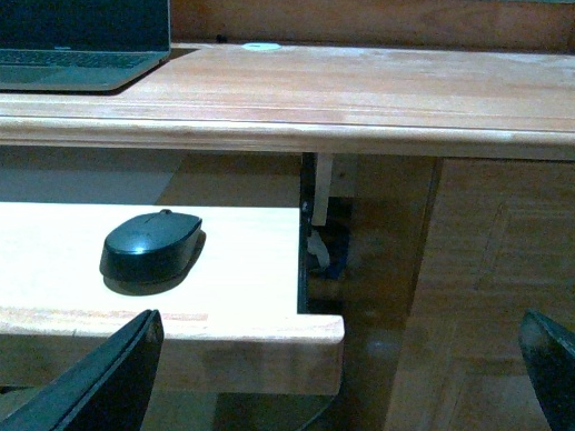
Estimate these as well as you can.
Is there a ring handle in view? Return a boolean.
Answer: False
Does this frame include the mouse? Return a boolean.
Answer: True
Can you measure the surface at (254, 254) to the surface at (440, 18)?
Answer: Around 68.5cm.
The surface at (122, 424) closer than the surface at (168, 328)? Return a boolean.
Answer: True
